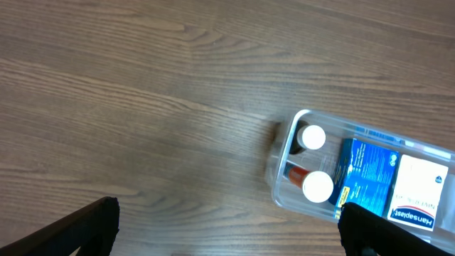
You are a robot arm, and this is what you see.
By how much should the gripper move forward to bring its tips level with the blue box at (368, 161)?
238mm
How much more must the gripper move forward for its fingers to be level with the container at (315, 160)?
264mm
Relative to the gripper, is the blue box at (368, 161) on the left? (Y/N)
N
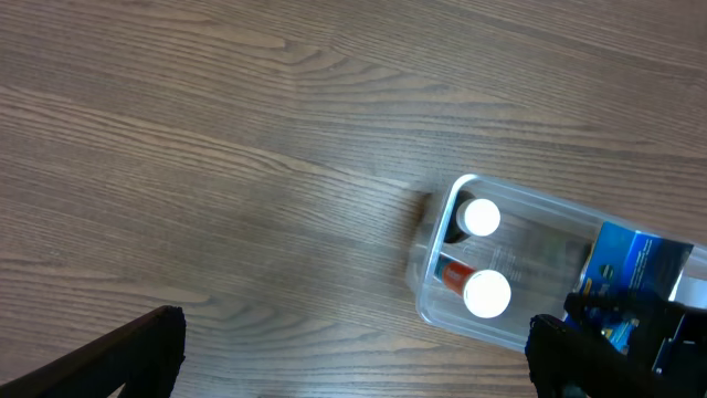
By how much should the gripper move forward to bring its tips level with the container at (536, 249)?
271mm
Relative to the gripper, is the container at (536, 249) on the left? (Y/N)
N
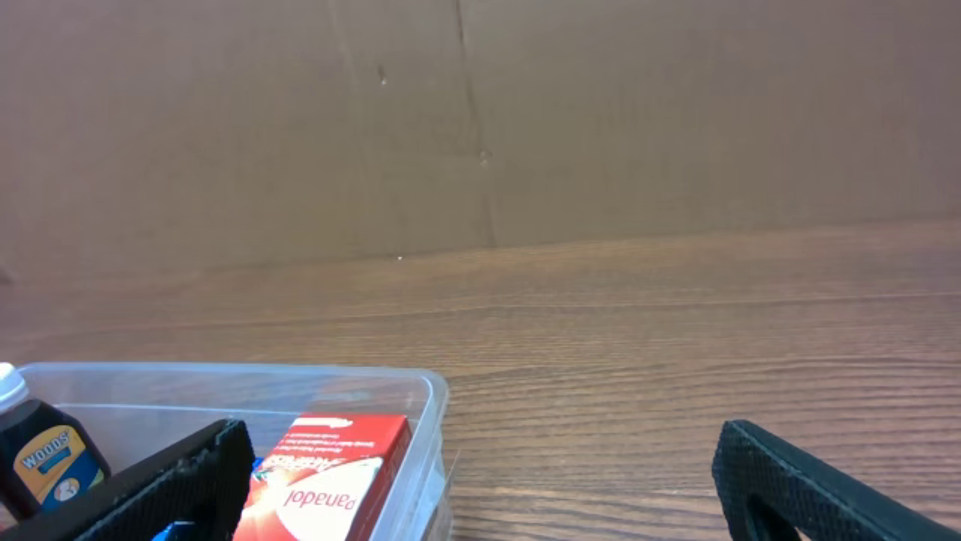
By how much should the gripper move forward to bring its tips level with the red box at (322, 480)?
100mm
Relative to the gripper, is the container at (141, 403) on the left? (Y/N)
Y
